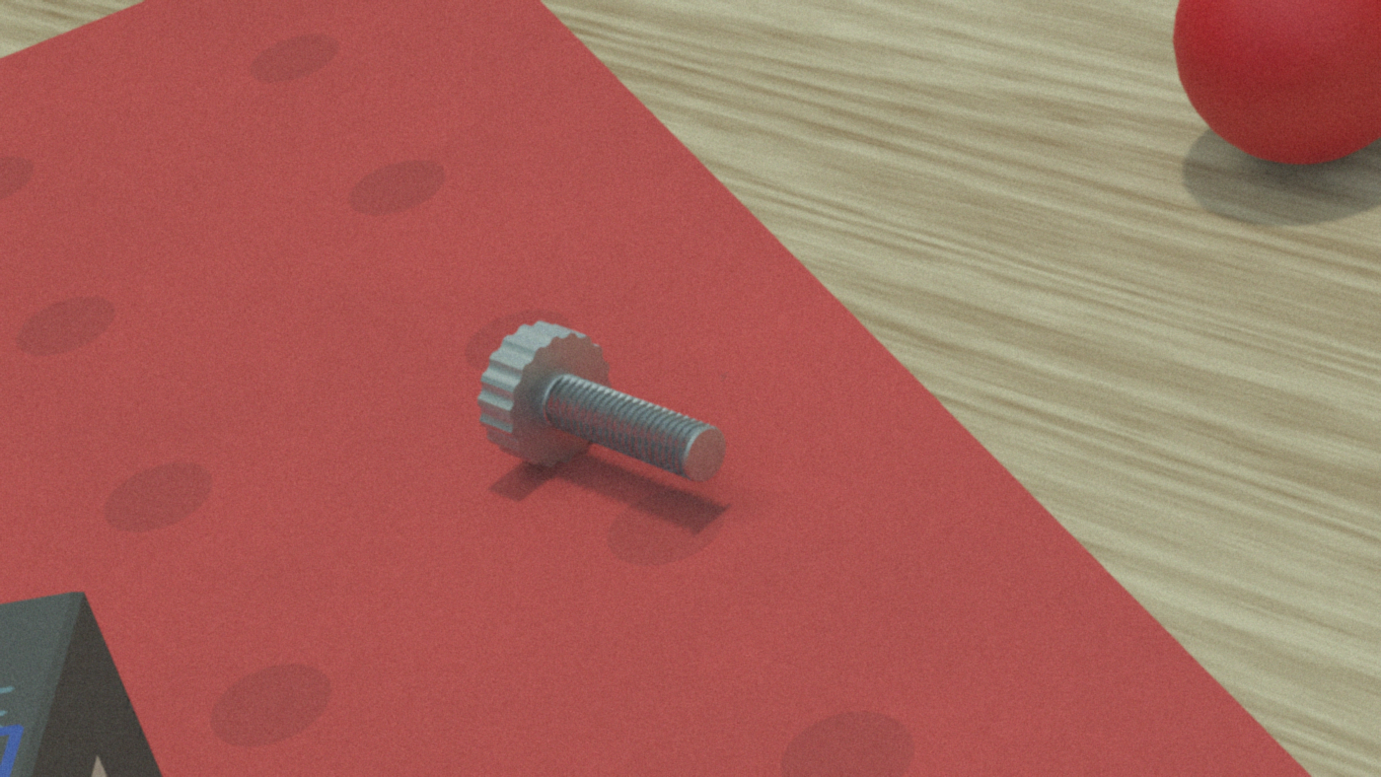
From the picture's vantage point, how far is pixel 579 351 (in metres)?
0.455

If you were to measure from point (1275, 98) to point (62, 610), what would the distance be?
0.668ft

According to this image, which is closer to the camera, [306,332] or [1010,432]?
[1010,432]

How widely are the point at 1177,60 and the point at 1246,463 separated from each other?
0.243 ft

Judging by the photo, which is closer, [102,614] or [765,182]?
[102,614]

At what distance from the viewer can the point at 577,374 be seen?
45.6 centimetres

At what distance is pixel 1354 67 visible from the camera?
457 millimetres

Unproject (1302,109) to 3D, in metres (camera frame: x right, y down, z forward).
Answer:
(0.085, -0.039, 0.460)

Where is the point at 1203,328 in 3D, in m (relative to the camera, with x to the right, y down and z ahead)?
(0.070, -0.008, 0.452)

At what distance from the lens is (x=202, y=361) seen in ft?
1.654

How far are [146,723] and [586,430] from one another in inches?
2.77

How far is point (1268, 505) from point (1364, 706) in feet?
0.135

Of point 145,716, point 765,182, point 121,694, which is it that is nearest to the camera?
point 121,694

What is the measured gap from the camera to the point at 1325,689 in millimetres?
387

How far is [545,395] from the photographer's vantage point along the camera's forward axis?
45.2cm

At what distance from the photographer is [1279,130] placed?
463mm

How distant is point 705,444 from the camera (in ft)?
1.430
